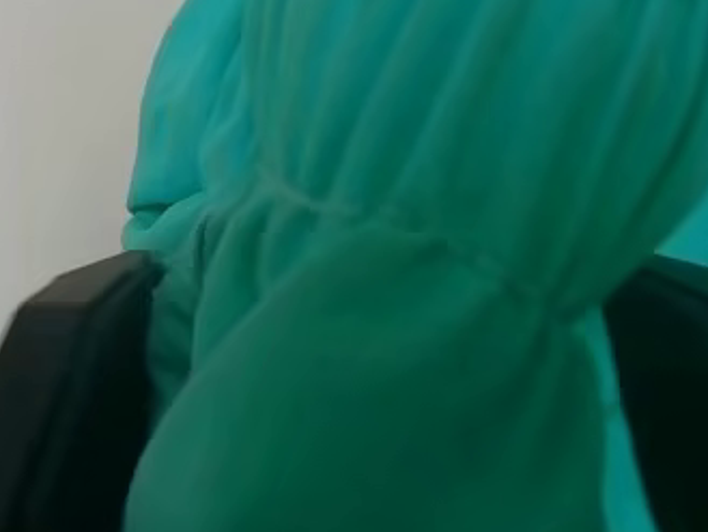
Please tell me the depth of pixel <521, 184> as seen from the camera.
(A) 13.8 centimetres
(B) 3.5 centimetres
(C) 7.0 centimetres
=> (C)
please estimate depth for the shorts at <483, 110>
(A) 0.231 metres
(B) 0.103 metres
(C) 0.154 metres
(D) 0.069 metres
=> (D)
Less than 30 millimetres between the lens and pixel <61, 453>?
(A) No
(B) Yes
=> (A)
